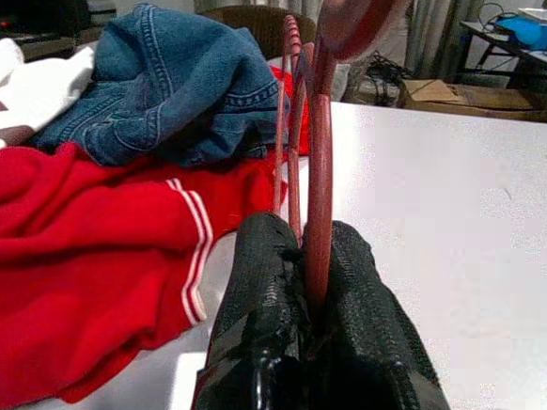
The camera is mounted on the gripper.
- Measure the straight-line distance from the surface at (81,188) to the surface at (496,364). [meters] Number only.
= 0.280
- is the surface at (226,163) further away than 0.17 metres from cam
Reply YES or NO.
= YES.
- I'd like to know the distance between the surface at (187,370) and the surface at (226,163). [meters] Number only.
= 0.192
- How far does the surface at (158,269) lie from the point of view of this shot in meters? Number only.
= 0.222
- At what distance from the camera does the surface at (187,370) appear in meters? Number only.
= 0.217
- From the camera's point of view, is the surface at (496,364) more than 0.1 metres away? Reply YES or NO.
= YES.
